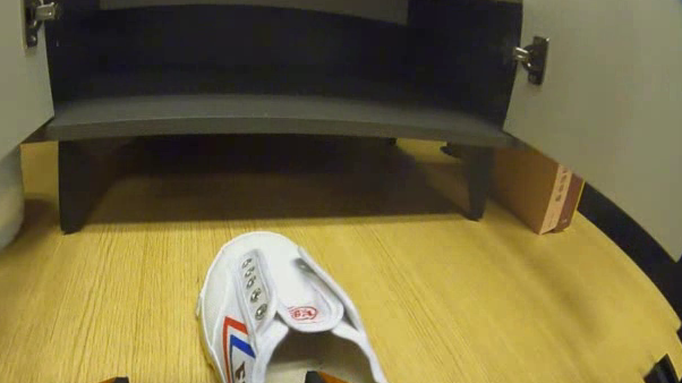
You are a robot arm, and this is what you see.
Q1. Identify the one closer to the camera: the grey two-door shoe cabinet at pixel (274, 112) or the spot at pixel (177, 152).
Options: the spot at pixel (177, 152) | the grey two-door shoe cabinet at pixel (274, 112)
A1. the grey two-door shoe cabinet at pixel (274, 112)

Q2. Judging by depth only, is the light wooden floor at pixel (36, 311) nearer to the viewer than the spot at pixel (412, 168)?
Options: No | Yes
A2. Yes

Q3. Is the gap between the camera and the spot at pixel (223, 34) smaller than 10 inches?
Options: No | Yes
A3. No

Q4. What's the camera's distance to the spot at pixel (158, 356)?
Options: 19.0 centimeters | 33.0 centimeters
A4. 19.0 centimeters

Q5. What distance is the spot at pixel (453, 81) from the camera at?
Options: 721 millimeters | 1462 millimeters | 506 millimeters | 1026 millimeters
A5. 506 millimeters

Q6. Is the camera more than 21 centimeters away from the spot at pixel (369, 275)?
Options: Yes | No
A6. Yes

